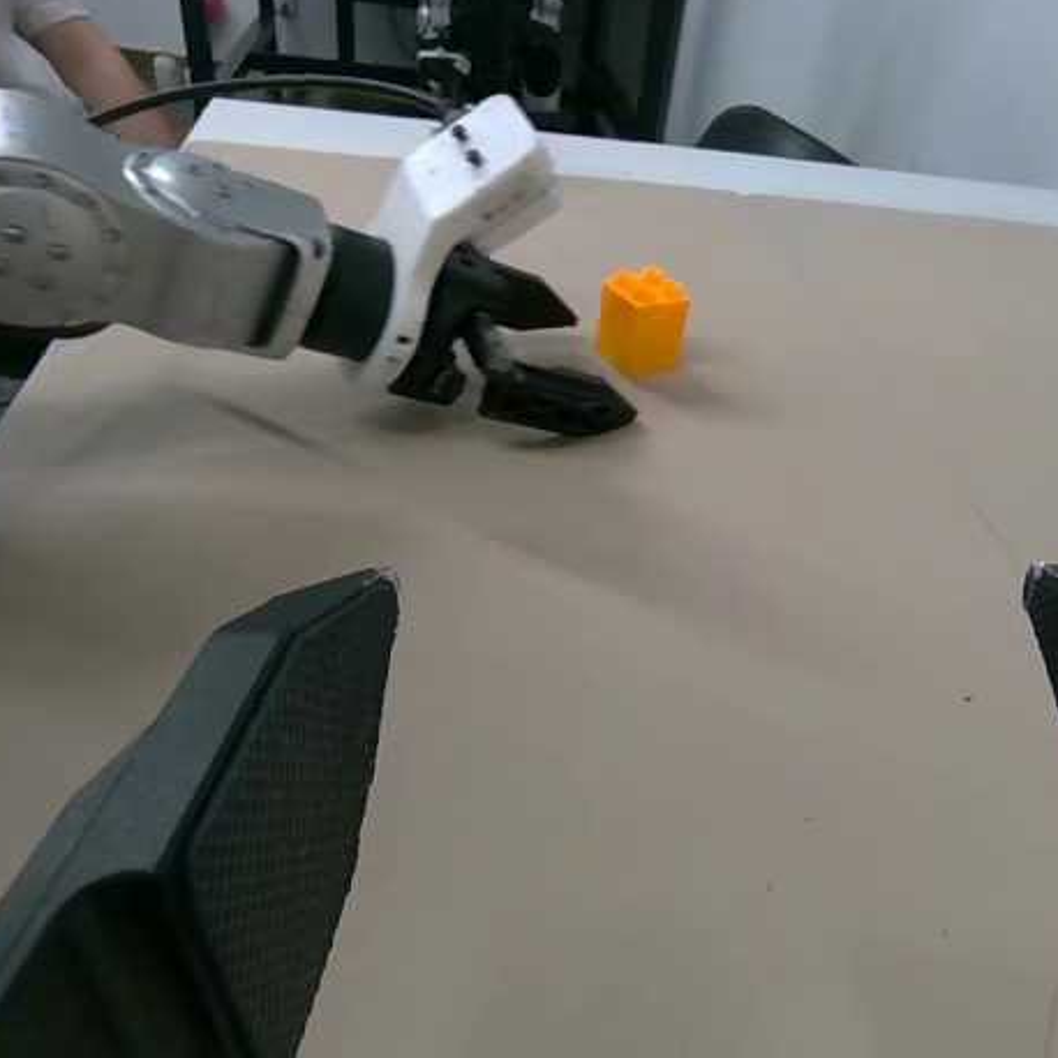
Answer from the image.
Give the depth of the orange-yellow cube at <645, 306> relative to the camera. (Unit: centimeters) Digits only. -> 41.2
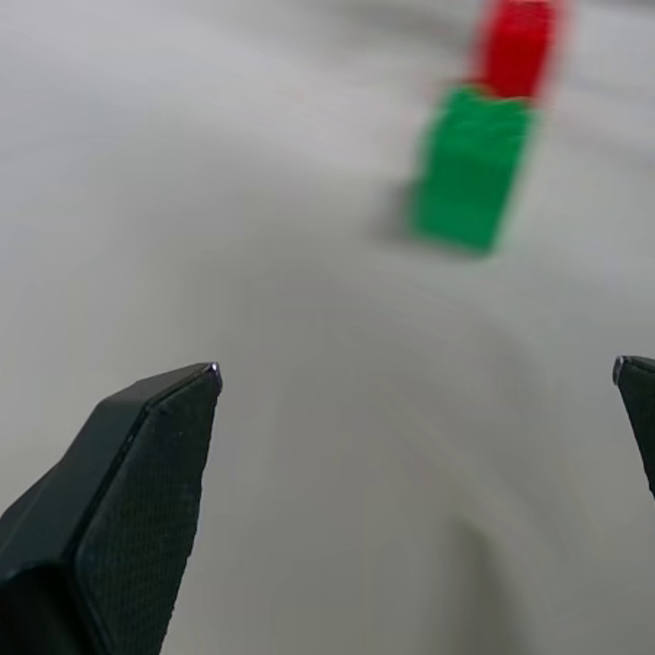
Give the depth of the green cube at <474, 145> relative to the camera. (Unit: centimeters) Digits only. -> 17.4
